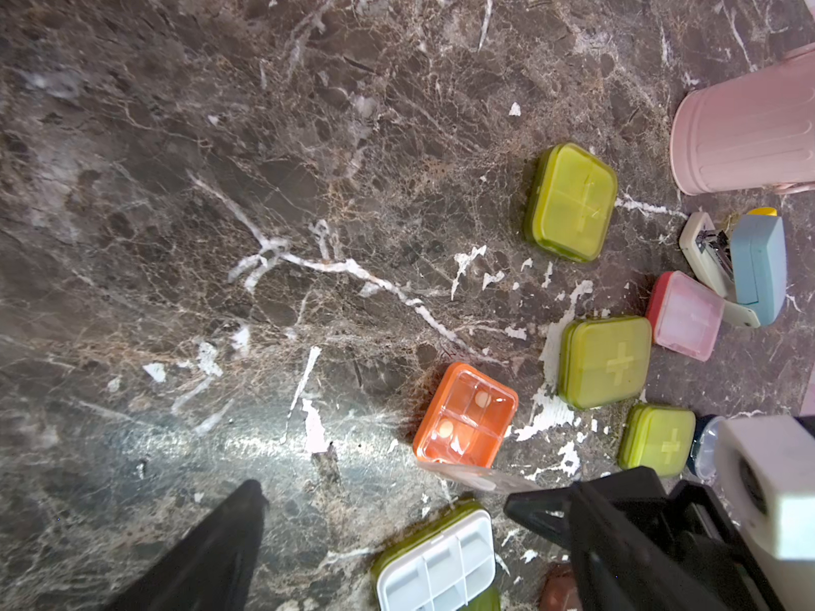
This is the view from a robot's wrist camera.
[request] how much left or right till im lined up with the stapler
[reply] 31.2 cm right
